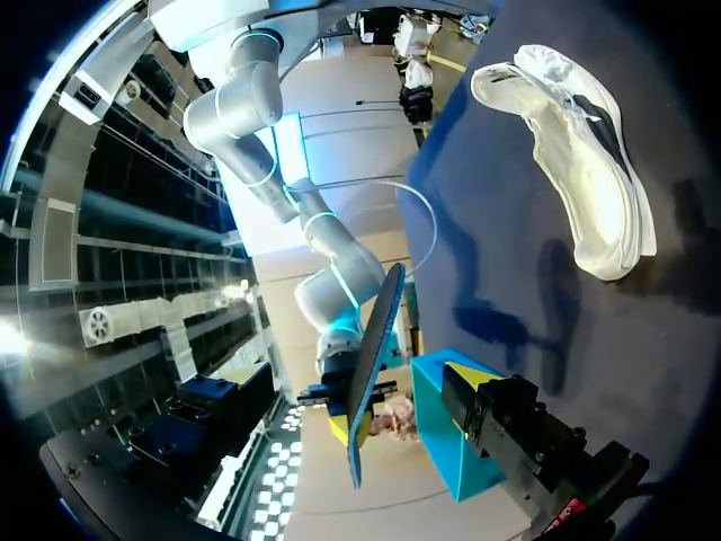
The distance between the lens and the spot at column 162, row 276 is 347.7 cm.
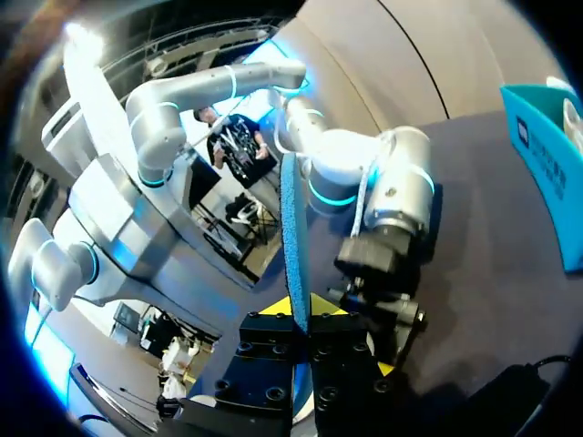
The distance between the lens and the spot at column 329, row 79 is 142.6 cm.
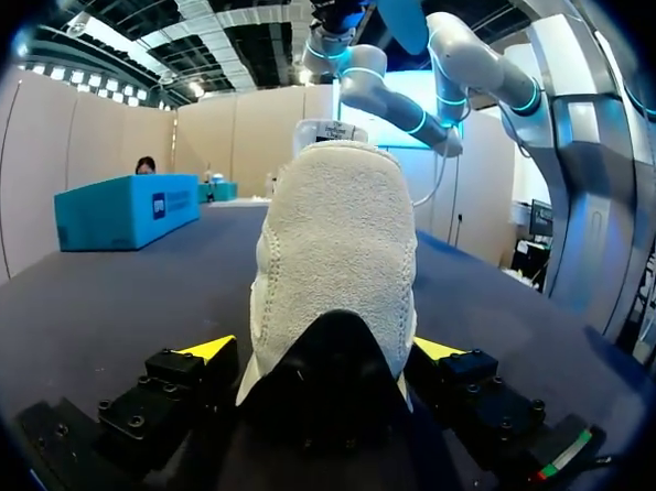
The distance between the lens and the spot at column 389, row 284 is 6.3 cm.
